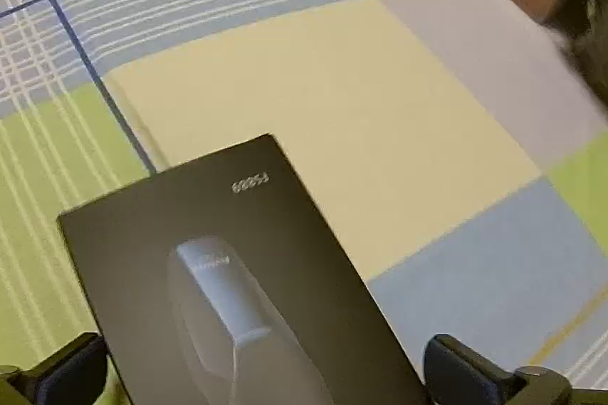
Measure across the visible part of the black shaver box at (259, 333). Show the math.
Real span ≈ 7.2 cm
Edge pixels: (130, 397), (363, 283)
Span in pixels = √((363 − 130)² + (397 − 283)²) = 259 px
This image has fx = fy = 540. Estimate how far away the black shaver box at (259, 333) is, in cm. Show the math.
Distance from the camera = focal length × real span ÷ span in pixels = 540 × 7.2 ÷ 259 = 15.0 cm
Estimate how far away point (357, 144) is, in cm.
23.7
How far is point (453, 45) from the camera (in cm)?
28.6
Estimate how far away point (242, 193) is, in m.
0.161
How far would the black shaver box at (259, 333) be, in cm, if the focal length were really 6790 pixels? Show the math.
Distance from the camera = focal length × real span ÷ span in pixels = 6790 × 7.2 ÷ 259 = 188.8 cm
